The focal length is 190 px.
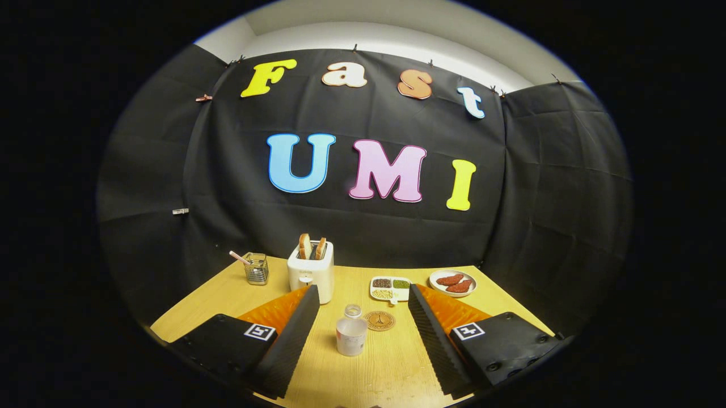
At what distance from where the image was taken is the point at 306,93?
2.301 feet

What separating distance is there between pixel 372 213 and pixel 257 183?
55.6 centimetres

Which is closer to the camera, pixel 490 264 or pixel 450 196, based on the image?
pixel 450 196

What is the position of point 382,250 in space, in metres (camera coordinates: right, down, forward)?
(0.071, 0.217, 0.876)

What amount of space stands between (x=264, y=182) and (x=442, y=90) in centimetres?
114.7

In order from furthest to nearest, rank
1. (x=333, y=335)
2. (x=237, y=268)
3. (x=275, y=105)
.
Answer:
(x=275, y=105) → (x=237, y=268) → (x=333, y=335)

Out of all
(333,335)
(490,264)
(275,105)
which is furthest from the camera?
(490,264)

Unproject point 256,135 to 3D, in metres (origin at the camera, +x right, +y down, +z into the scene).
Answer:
(-0.523, -0.411, 0.695)

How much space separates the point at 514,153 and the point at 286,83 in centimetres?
147.3

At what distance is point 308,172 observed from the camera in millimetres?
768

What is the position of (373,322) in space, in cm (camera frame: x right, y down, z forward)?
(1.7, 34.3, 41.5)

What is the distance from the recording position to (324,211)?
808mm

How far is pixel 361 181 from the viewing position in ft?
2.663

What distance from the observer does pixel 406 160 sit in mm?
833

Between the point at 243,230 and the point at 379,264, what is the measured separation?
70.0 cm

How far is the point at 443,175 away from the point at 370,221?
461 mm

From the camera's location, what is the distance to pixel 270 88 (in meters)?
0.657

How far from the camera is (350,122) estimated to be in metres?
0.765

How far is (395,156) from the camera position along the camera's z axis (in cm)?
82.3

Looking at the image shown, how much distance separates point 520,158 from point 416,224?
0.915 m

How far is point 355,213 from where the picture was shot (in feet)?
2.722

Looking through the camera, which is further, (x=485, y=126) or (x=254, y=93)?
(x=485, y=126)

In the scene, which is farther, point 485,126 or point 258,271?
point 485,126
